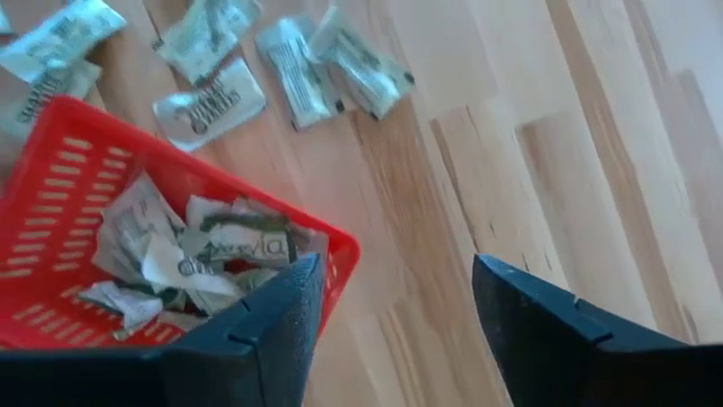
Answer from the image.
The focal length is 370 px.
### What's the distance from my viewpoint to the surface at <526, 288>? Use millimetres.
81 millimetres.

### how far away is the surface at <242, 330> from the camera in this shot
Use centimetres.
6.3 centimetres.

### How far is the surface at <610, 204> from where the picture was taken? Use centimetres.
22.1 centimetres.

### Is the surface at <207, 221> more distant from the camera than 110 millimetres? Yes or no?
Yes.

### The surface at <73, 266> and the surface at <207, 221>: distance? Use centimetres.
7.9 centimetres.

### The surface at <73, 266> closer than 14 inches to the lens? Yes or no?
Yes.

